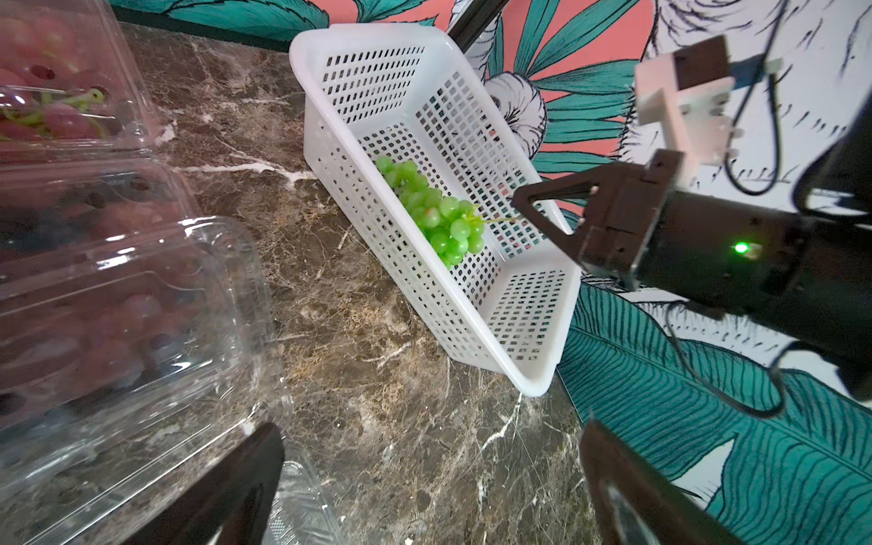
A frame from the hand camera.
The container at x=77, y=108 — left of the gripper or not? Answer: Yes.
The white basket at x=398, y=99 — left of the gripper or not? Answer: Yes.
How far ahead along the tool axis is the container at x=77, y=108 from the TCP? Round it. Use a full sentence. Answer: Ignoring sideways offset, the container at x=77, y=108 is ahead of the fingertips along the gripper's pointing direction by 18 centimeters.
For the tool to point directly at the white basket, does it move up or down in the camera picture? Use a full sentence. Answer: For the jaws to point directly at the white basket, the camera frame direction is up.
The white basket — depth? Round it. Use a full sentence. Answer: The range from the camera to the white basket is 40 centimeters.
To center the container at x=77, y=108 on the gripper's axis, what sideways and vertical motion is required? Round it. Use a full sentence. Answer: Aligning the claw with the container at x=77, y=108 in the end effector's frame takes 25 centimeters to the left and 8 centimeters up.
